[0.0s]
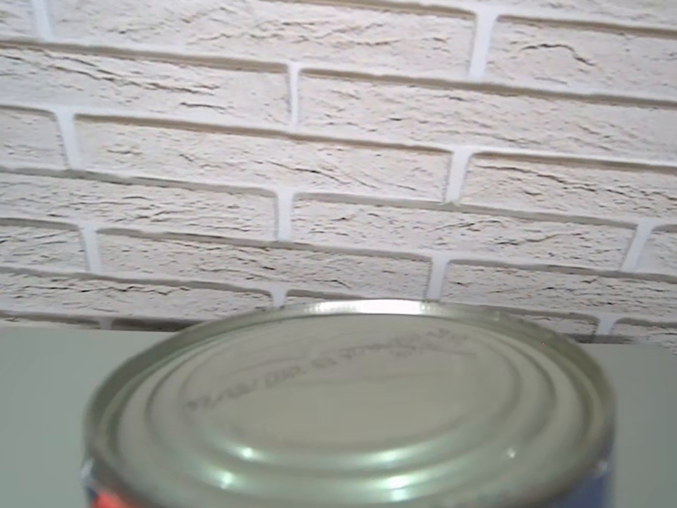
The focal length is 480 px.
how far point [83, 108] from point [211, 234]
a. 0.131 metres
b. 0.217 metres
a
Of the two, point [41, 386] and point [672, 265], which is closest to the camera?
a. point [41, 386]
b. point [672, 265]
a
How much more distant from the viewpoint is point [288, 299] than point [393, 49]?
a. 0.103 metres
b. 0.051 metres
a
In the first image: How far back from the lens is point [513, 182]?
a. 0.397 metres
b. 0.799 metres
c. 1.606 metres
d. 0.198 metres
a
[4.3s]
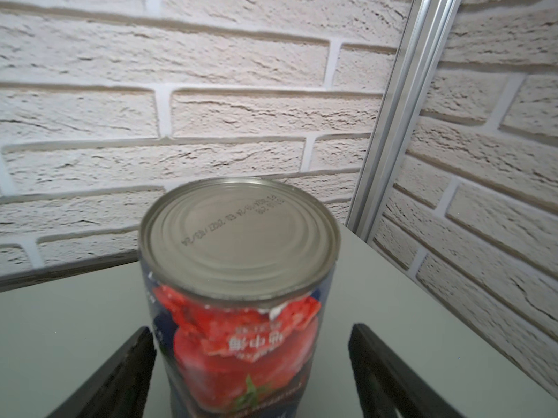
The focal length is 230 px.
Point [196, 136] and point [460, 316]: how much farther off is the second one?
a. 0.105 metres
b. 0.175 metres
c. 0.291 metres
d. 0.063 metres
d
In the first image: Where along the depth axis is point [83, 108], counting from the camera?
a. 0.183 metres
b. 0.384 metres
b
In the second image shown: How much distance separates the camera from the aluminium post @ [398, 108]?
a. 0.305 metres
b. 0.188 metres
a
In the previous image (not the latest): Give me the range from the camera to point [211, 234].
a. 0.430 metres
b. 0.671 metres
a
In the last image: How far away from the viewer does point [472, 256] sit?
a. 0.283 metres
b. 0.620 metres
a
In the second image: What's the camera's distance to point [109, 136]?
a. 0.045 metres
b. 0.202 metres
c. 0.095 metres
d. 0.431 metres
b
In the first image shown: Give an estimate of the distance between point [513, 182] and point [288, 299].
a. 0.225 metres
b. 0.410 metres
a
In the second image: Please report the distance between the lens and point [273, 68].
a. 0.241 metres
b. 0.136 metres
a
